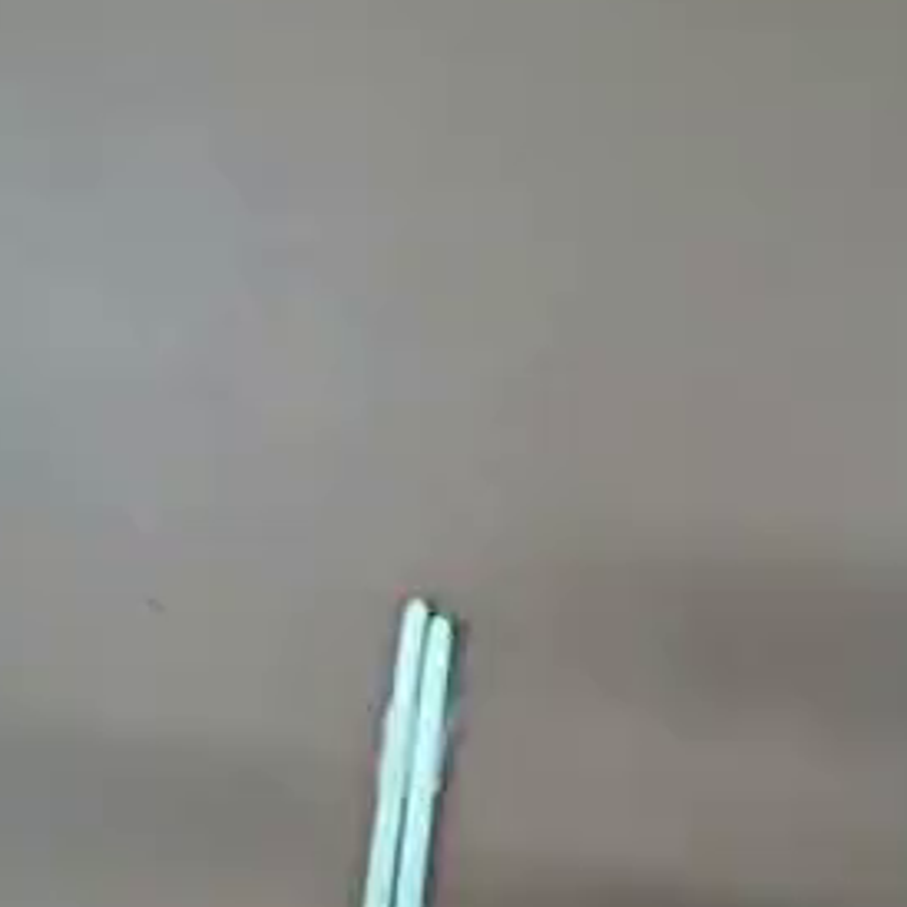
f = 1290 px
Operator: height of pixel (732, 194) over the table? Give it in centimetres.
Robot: About 0.0 cm.
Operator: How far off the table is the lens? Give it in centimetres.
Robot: About 27.2 cm.
